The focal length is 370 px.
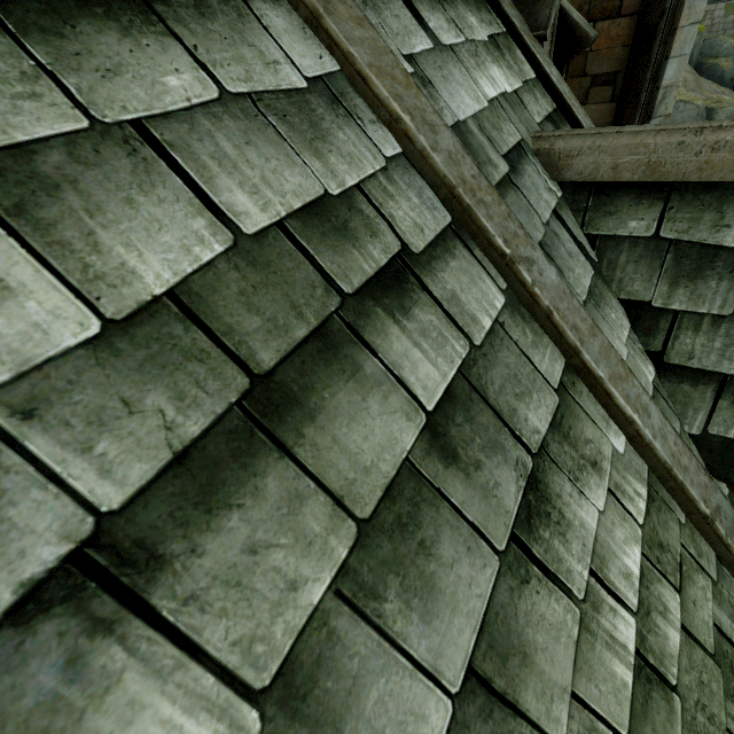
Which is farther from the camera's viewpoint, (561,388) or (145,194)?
(561,388)

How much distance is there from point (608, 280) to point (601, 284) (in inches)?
9.0

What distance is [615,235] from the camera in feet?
13.6

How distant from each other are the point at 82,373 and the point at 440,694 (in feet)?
6.40

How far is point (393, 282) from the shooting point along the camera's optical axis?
2268mm

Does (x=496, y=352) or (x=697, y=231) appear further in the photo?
(x=697, y=231)

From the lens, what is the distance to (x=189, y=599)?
4.04 ft

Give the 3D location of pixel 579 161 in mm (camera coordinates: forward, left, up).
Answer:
(4062, -2355, 2279)

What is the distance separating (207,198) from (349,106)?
148 cm

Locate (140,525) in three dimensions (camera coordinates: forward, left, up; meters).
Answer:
(1.22, 0.75, -0.53)

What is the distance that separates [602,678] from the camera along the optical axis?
220 cm

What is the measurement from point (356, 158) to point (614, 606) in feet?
11.4

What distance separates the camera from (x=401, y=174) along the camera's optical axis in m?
2.67

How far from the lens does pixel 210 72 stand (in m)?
1.96

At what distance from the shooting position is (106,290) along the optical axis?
1369mm

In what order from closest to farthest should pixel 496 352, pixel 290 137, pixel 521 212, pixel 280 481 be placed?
pixel 280 481 < pixel 290 137 < pixel 496 352 < pixel 521 212

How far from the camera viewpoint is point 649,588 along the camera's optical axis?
279cm

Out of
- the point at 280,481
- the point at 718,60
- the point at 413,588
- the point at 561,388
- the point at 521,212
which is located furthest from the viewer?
the point at 718,60

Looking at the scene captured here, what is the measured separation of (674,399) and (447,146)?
381 cm

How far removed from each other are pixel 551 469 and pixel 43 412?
2.77 m

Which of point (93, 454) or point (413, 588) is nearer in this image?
point (93, 454)

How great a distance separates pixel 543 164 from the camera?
4.26 metres

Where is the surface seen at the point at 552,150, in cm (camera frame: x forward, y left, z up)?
(413, -209, 243)
